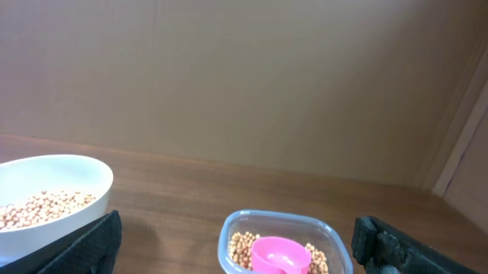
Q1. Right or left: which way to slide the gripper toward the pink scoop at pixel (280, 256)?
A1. It's right for the pink scoop at pixel (280, 256).

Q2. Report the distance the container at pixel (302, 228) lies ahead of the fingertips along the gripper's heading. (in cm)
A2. Something like 20.1 cm.

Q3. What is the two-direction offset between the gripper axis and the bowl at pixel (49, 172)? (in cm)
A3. Move 29.3 cm to the left and 13.3 cm down.

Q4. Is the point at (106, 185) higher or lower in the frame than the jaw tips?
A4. The point at (106, 185) is higher in the frame.

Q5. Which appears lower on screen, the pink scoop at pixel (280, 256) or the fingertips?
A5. The pink scoop at pixel (280, 256) is lower in the 2D image.

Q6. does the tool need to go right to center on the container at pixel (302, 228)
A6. yep

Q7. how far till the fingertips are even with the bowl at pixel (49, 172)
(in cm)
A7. 24.2 cm ahead.

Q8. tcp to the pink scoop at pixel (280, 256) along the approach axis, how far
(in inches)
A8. 6.5 in or so.

